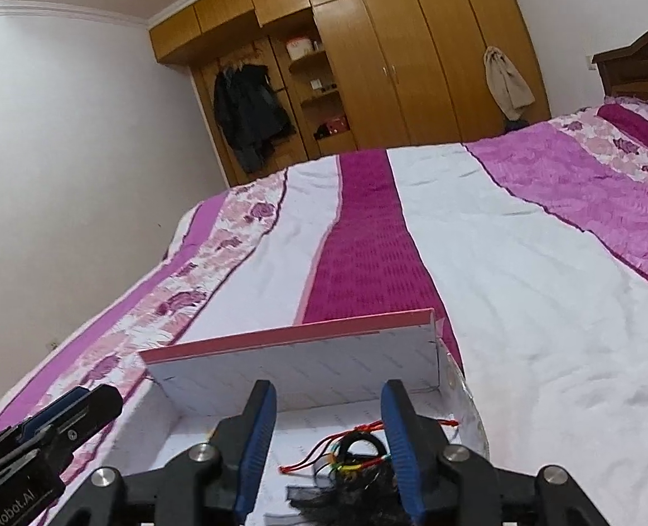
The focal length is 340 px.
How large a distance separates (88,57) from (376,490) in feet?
9.27

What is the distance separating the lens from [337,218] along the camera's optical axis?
930 millimetres

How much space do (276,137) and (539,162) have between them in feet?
8.60

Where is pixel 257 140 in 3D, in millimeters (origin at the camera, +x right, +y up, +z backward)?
(-603, 1139, -2983)

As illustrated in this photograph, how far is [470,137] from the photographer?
2.29 m

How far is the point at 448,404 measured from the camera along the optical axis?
234 millimetres

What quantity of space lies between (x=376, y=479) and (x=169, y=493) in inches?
5.32

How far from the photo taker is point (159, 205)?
2.34 metres

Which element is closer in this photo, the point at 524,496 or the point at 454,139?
the point at 524,496

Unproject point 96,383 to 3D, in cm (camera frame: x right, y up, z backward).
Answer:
(-34.8, -17.1, -41.1)

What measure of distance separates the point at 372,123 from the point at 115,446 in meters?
2.56

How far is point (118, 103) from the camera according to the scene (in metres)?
2.00

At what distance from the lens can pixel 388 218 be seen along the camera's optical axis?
2.550ft

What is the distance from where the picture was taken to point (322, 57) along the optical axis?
258.8 centimetres

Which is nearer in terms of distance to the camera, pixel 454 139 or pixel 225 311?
pixel 225 311

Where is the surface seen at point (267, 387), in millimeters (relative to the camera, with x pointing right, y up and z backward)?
(-19, -41, -108)

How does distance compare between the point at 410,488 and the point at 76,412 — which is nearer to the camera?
the point at 410,488

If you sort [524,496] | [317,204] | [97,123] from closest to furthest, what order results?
1. [524,496]
2. [317,204]
3. [97,123]

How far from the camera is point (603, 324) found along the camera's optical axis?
24.2 cm

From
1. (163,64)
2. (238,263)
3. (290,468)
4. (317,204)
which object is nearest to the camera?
(290,468)

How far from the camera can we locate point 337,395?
10.96 inches

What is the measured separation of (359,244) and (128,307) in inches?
22.32

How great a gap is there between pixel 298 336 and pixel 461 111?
253.5cm
